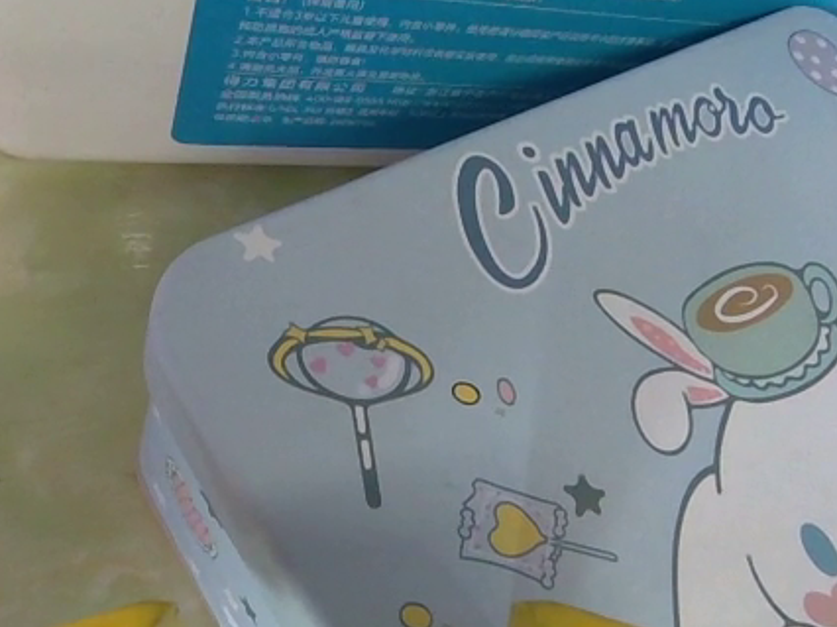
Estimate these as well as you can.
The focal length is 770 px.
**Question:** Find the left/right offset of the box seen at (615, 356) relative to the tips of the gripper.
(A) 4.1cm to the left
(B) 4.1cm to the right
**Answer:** B

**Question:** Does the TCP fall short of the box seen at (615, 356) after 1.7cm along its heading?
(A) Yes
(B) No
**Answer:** A

